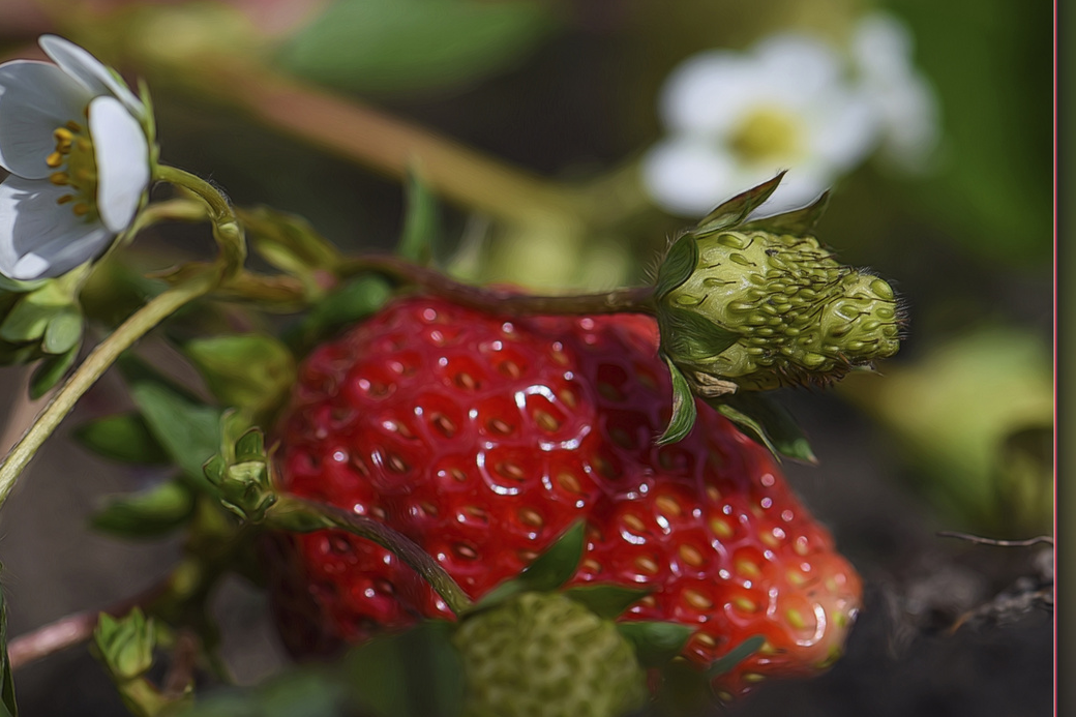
depth reading for the unripe green strawberry at (767,302) - 7.0 centimeters
estimated depth of the ripe red strawberry at (533,472) - 8.0 centimeters
depth of point (887,604) - 8.8 centimeters
d(point (581,501), the ripe red strawberry at (533,472)) - 0.4 centimeters
